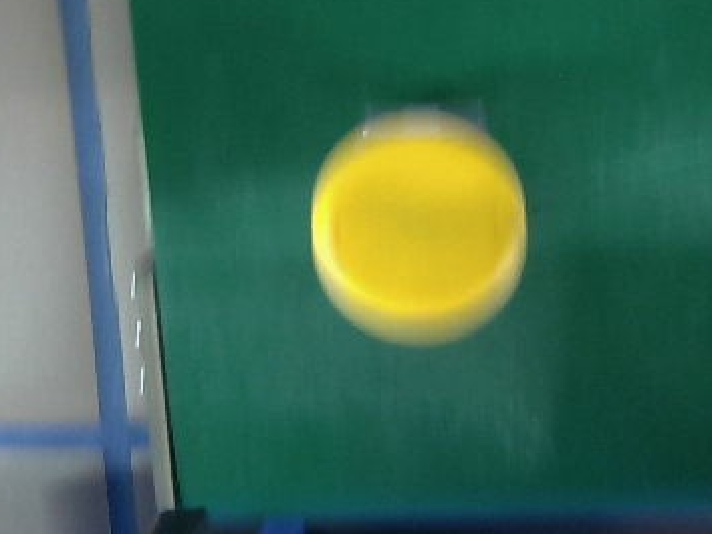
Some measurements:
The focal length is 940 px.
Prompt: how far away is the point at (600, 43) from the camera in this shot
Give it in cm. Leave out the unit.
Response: 22.3

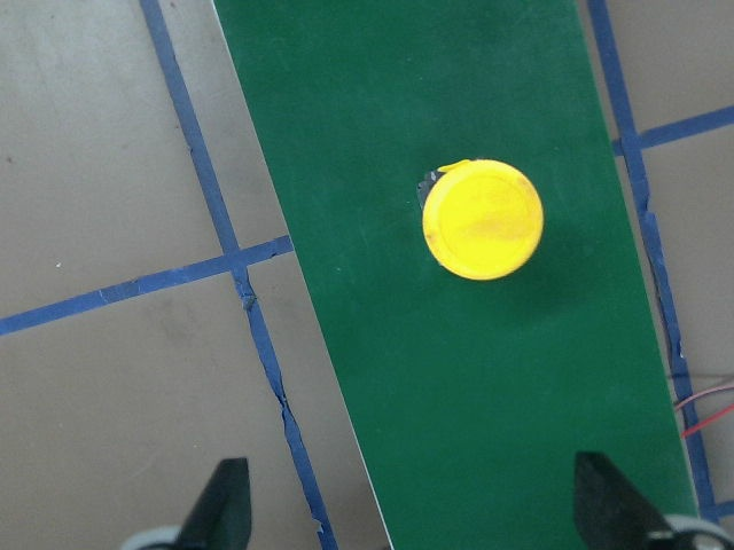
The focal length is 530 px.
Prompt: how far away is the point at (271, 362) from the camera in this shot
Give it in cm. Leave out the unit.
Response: 33.0

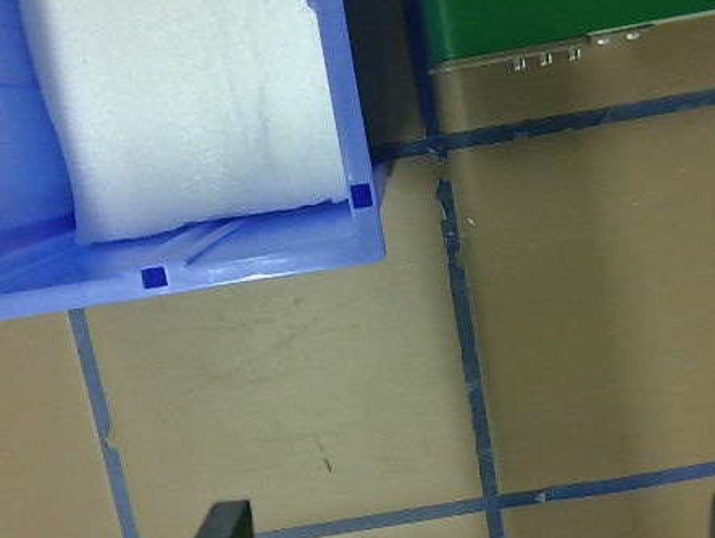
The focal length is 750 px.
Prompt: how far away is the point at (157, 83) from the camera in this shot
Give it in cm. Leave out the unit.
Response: 42.6

